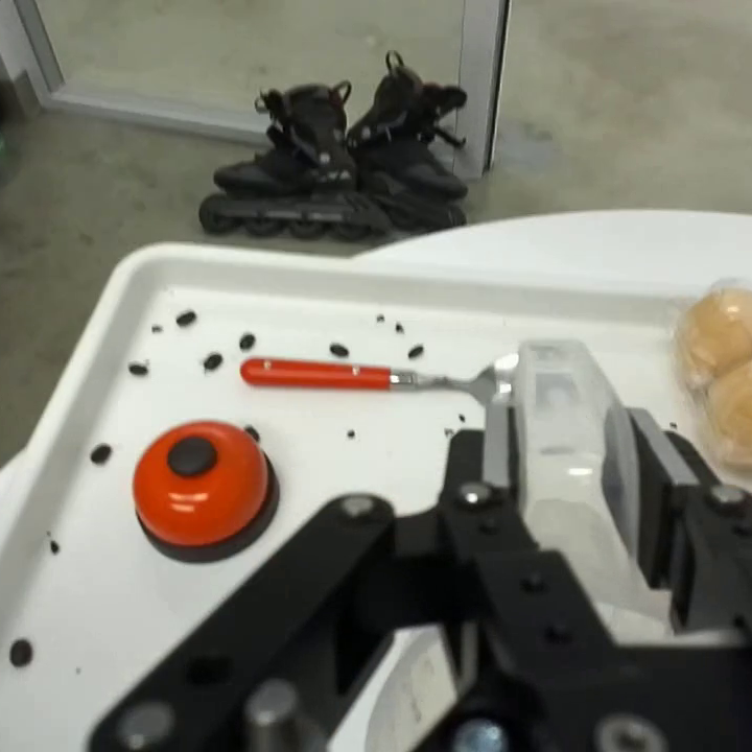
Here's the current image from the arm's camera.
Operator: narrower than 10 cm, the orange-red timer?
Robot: yes
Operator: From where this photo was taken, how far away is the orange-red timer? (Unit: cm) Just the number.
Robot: 35.1
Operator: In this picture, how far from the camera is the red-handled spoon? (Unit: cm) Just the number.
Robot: 43.2
